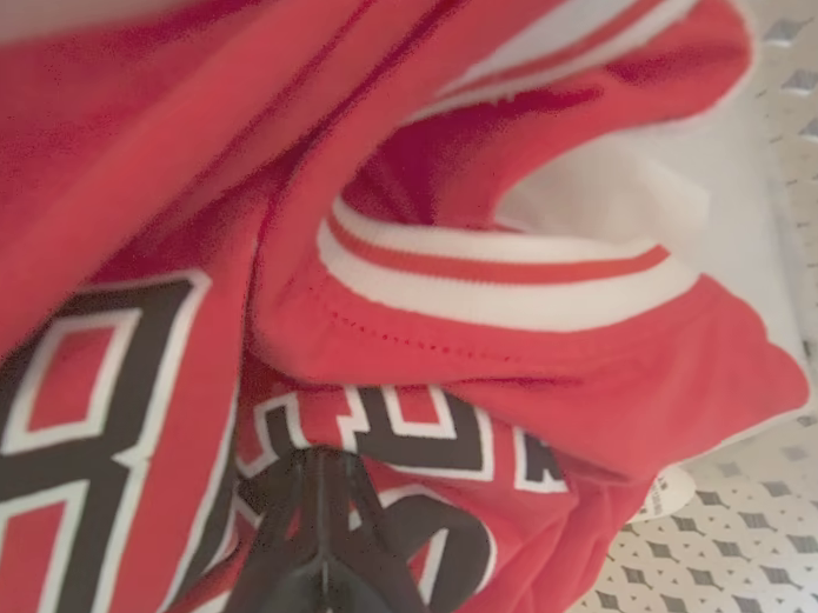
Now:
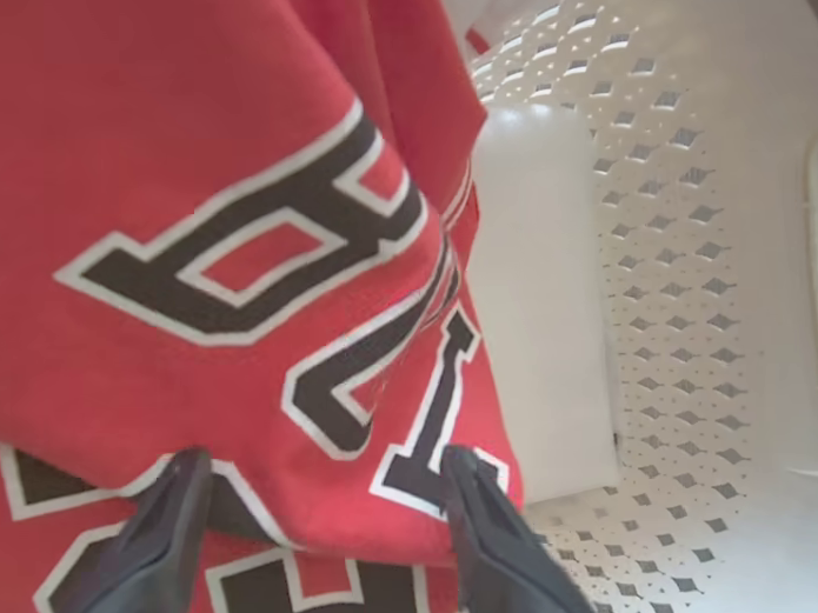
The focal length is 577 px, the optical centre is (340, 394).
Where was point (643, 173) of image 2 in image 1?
out of view
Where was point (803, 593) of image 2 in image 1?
out of view
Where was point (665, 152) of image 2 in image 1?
out of view
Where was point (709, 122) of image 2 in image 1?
out of view
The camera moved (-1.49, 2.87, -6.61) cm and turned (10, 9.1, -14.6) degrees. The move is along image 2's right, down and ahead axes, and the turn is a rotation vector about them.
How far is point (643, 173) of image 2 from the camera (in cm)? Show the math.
Same point in image 1: out of view, so can't triangulate
Depth ≈ 18.9 cm
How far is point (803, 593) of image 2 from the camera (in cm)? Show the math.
Same point in image 1: out of view, so can't triangulate
Depth ≈ 18.5 cm
